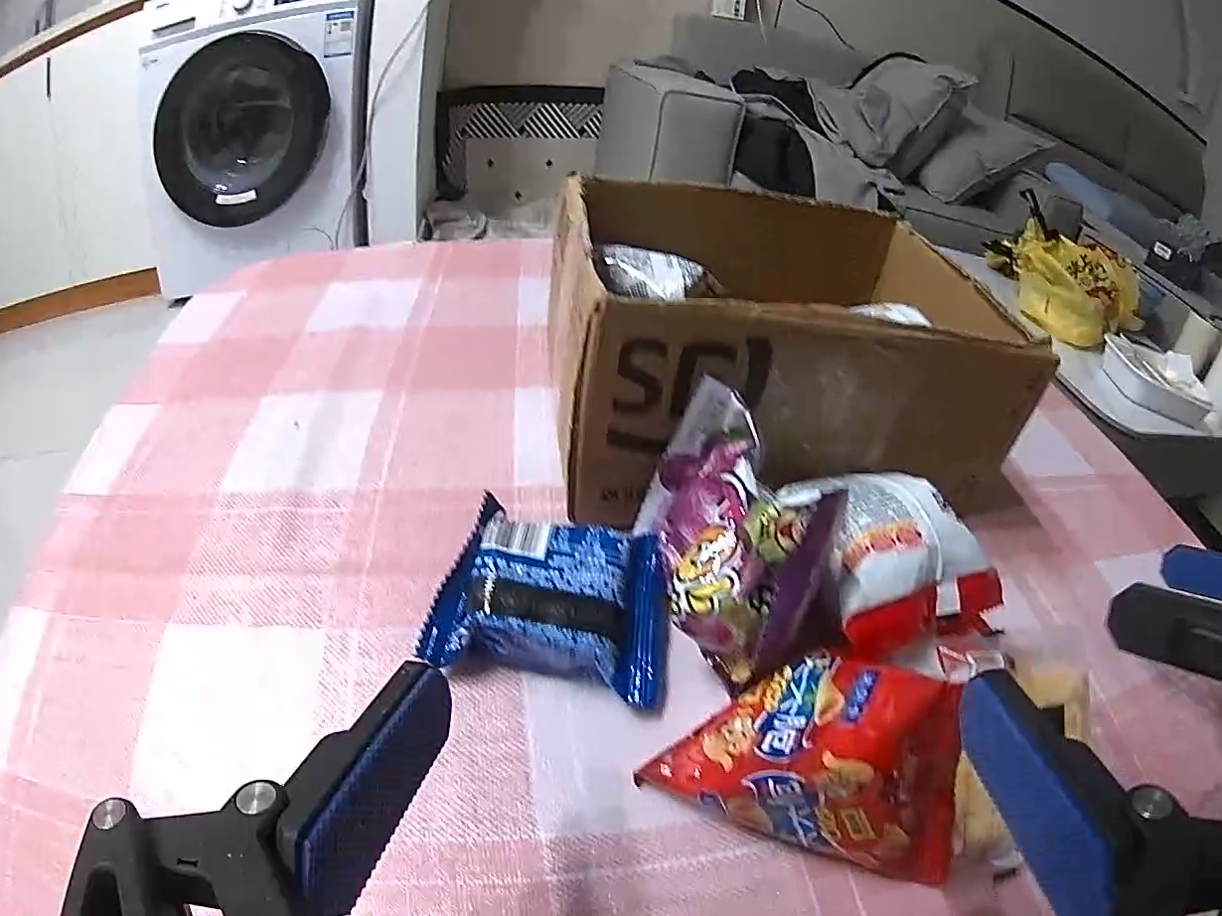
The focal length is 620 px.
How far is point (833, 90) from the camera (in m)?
1.495
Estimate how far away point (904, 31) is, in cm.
171.1
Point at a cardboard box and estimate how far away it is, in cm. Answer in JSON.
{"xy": [845, 390], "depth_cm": 22.8}
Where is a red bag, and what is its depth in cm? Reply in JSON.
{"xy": [834, 754], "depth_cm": 13.9}
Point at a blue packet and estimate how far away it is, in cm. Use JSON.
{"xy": [535, 597], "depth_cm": 19.5}
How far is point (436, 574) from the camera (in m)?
0.220
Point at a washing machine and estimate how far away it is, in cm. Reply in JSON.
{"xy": [287, 50], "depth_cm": 84.6}
